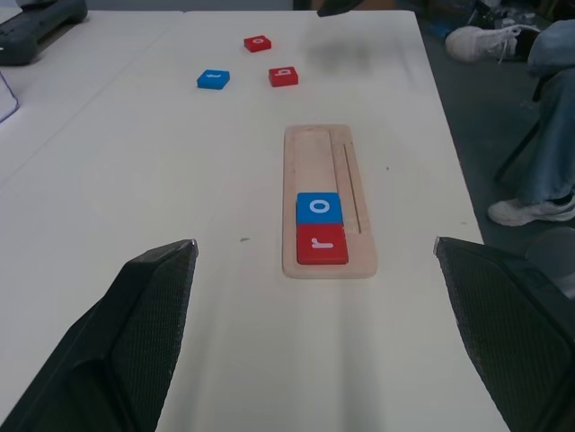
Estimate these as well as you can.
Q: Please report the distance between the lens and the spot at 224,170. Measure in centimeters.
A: The spot at 224,170 sits about 29.7 cm away.
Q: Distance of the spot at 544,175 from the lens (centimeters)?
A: It's 103.1 cm away.
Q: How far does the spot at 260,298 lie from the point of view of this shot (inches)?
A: The camera is 8.4 in from the spot at 260,298.
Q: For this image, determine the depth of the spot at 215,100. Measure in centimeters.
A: I'd estimate 38.1 cm.
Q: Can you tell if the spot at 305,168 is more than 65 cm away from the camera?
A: nope
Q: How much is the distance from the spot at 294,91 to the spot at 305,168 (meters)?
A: Approximately 0.137 m.
